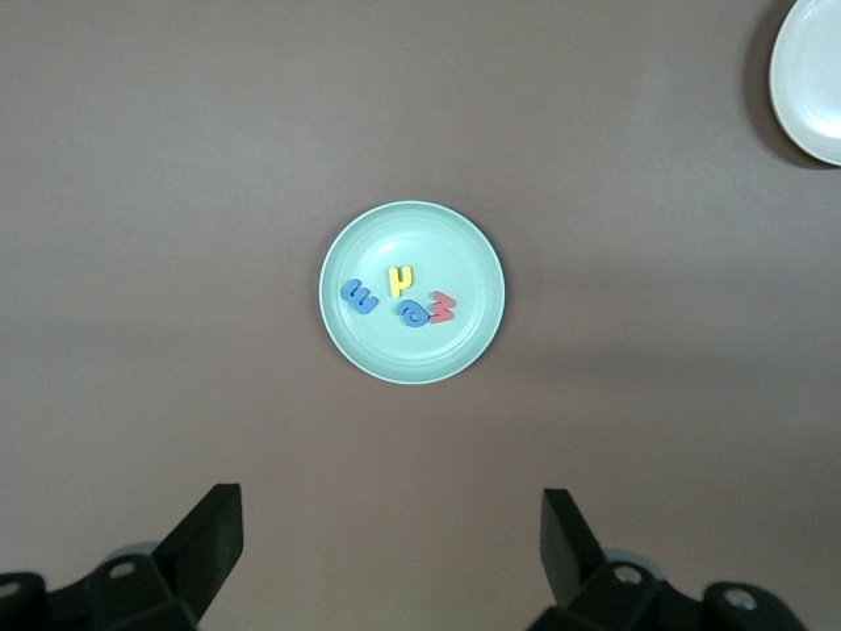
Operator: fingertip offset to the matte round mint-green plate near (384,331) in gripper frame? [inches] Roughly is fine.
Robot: left by 1 / up by 1 / forward by 16
